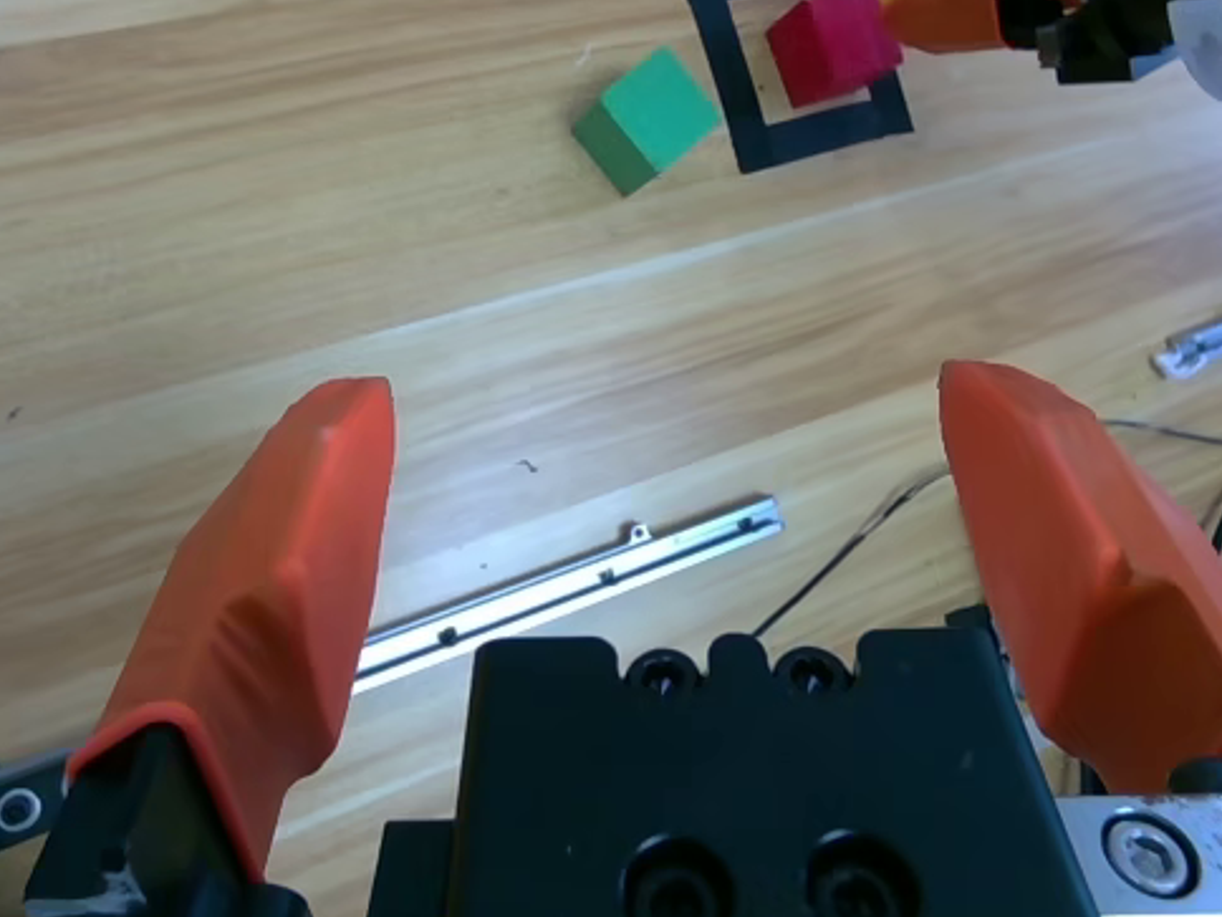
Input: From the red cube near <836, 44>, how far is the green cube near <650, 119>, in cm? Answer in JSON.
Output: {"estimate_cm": 9.8}
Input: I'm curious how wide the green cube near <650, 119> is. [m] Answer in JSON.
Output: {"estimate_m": 0.055}
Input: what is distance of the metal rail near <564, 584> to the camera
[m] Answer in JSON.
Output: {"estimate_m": 0.405}
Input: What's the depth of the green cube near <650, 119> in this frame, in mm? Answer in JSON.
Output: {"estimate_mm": 405}
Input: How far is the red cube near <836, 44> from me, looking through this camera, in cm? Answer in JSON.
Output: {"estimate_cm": 43.5}
